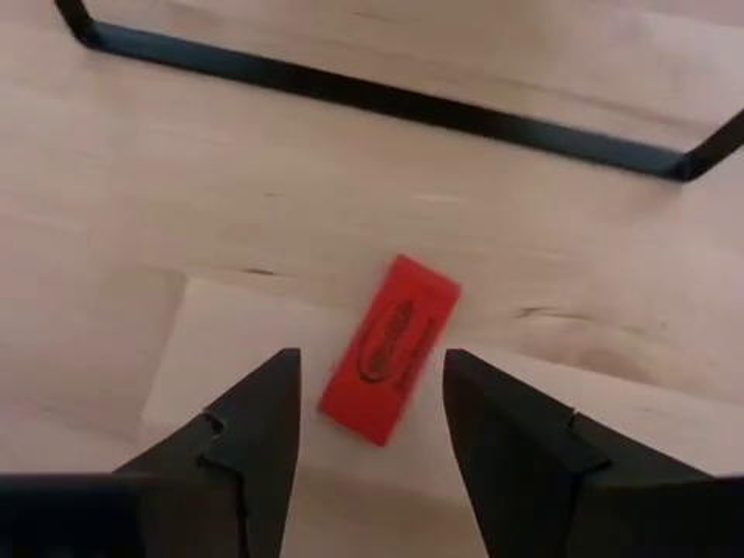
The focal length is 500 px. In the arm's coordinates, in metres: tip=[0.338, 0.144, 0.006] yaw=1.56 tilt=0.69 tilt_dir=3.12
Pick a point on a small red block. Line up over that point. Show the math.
Small red block: pixel (371, 386)
Spot straight below the gripper: (370, 379)
Error right in the picture ≈ 0.000 m
Error up in the picture ≈ -0.002 m
Picture right, in the arm's axes = (cos(yaw), sin(yaw)) = (cos(1.56), sin(1.56)) = (0.011, 1.000)
Picture up, in the arm's axes = (-sin(yaw), cos(yaw)) = (-1.000, 0.011)
Move = error right · picture right + error up · picture up = 0.000 · (0.011, 1.000) + (-0.002) · (-1.000, 0.011) = (0.002, 0.000) m
New position = tip + move = (0.338, 0.144) + (0.002, 0.000) = (0.340, 0.144) m
Distance to move = √(0.002² + 0.000²) = 0.002 m
Lined up already (within 0.02 m)? 0.002 < 0.02, so yes
